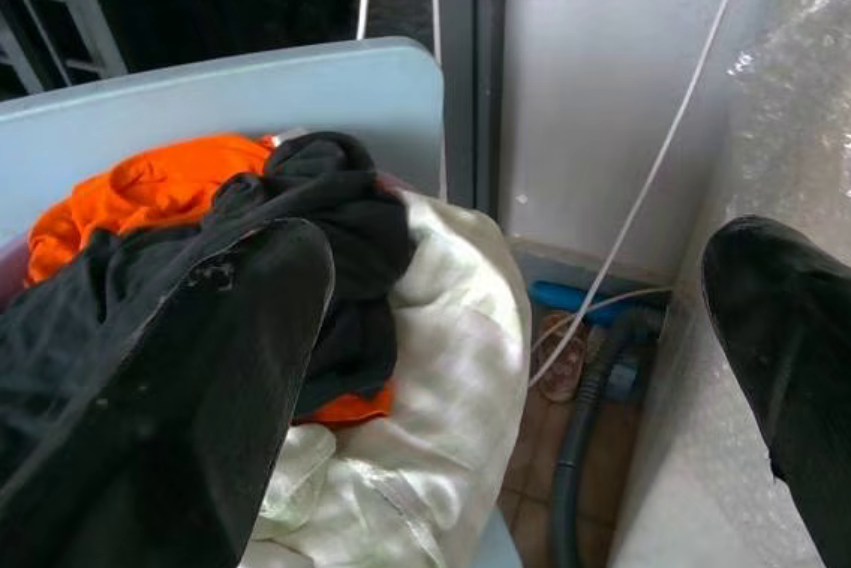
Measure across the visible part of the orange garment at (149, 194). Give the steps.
Physical size ~ 16.8 cm
Endpoints: (29, 241), (271, 148)
Size in the image = sqrt((271 - 29)**2 + (241 - 148)**2) = 259 px
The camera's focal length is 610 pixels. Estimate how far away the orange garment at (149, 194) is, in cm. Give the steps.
Distance from the camera = focal length * physical size / size in the image = 610 * 16.8 / 259 = 39.6 cm
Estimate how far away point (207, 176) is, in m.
0.402
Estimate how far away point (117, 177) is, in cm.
39.3
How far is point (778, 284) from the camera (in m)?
0.079
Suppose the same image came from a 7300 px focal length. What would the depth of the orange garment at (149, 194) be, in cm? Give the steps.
Distance from the camera = focal length * physical size / size in the image = 7300 * 16.8 / 259 = 473.5 cm
